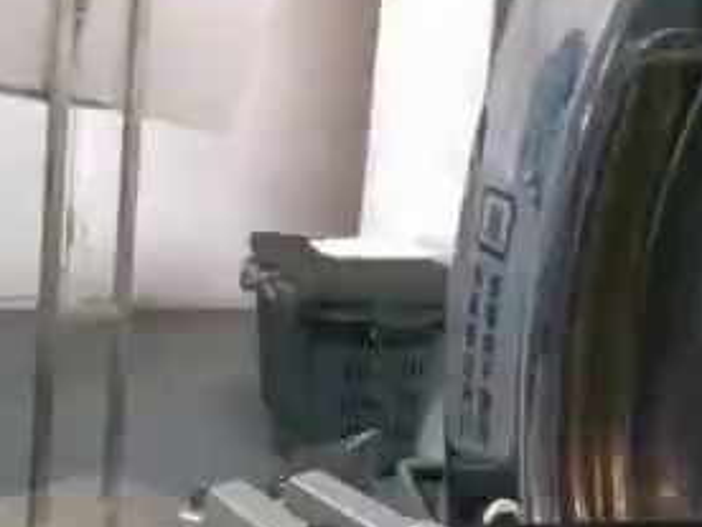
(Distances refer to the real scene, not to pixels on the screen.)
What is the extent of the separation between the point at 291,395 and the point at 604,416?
4.609ft

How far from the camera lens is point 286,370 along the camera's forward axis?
1.629 metres

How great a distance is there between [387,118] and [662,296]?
1780 millimetres

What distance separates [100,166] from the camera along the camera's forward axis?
284.8 cm

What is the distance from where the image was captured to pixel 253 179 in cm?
308.1

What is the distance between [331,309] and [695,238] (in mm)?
1289

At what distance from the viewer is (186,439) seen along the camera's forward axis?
5.962ft

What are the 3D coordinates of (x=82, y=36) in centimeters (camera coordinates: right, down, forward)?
(-39.9, -34.6, 136.7)

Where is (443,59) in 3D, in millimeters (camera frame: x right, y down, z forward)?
(199, -432, 1753)

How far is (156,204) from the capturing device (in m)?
2.958

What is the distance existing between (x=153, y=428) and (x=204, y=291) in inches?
48.86

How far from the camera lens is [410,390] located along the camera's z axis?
1602 mm

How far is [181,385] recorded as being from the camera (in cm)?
218.4

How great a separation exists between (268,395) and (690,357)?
1.550 metres

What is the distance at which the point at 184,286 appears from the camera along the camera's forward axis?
3.039 metres

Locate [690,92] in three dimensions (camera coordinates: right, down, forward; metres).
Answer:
(0.098, -0.050, 0.226)

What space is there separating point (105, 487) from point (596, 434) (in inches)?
53.45

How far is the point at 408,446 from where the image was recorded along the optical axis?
1630mm
